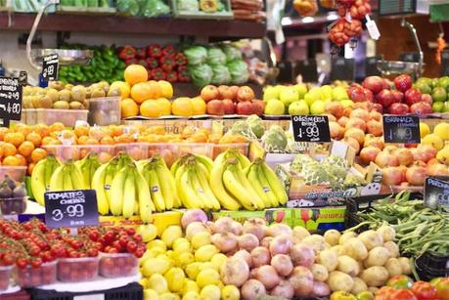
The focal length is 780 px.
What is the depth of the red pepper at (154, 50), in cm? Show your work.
Edge pixels: (146, 51), (162, 51)
Physical size ≈ 17.2 cm
Apparent size = 162 − 146 = 16 px
Depth = focal length × physical size / apparent size = 780 × 17.2 / 16 = 838.5 cm
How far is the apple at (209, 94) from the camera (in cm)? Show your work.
Edge pixels: (199, 94), (219, 94)
Physical size ≈ 14.8 cm
Apparent size = 219 − 199 = 20 px
Depth = focal length × physical size / apparent size = 780 × 14.8 / 20 = 577.2 cm
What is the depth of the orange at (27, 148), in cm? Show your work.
Edge pixels: (31, 141), (22, 155)
Physical size ≈ 9.0 cm
Apparent size = √((31 − 22)² + (155 − 141)²) = 17 px
Depth = focal length × physical size / apparent size = 780 × 9.0 / 17 = 412.9 cm
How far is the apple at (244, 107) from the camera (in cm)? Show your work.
Edge pixels: (235, 107), (252, 107)
Physical size ≈ 12.9 cm
Apparent size = 252 − 235 = 17 px
Depth = focal length × physical size / apparent size = 780 × 12.9 / 17 = 591.9 cm
